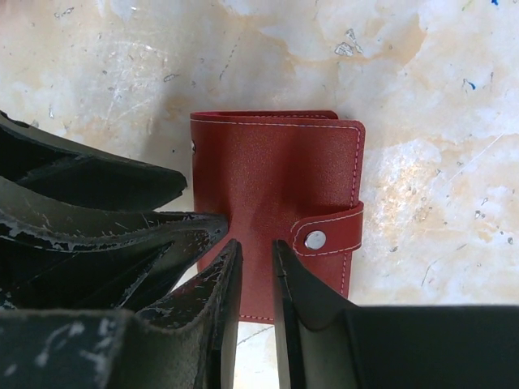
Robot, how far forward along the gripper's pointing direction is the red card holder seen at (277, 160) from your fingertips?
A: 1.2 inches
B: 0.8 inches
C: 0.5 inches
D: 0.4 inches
A: 1.2 inches
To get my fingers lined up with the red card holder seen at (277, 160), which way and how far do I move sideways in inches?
right 0.3 inches
